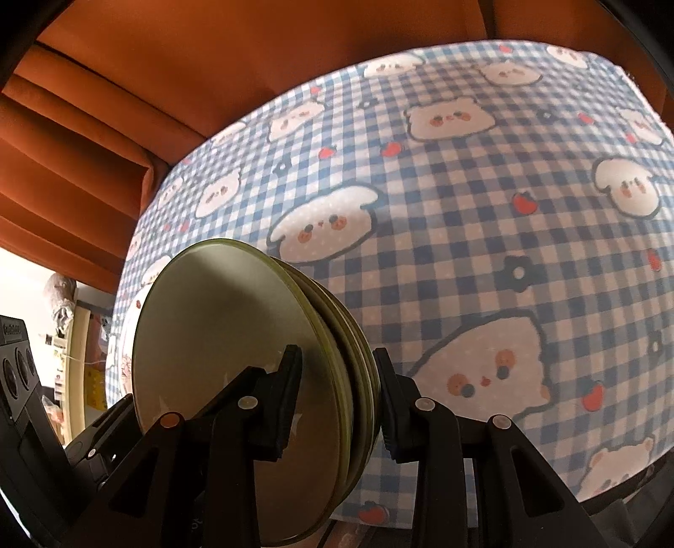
- How far is point [354, 236] to the green plates @ [219, 333], in cm? Round it. Say it as you would aloud.
- Fourteen centimetres.
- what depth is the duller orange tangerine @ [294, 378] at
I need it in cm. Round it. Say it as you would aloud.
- Not visible.
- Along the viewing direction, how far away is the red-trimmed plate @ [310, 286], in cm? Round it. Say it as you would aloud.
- Red-trimmed plate not found.
